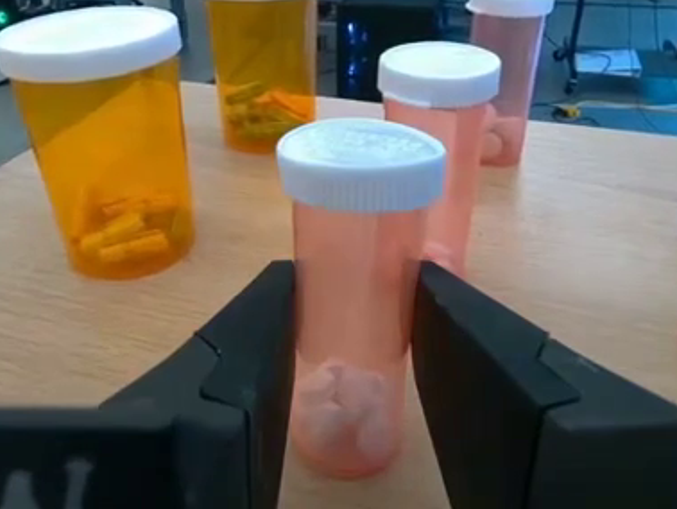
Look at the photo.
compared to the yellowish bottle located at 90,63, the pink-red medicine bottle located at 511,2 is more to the right in this shot.
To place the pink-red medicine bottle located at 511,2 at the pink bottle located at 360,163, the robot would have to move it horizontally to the left in the image.
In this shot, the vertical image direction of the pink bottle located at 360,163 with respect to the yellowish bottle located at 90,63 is down.
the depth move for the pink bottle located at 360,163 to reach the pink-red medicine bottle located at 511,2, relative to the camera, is farther
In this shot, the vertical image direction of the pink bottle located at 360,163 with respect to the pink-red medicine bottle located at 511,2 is down.
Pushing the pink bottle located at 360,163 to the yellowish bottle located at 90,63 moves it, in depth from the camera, farther
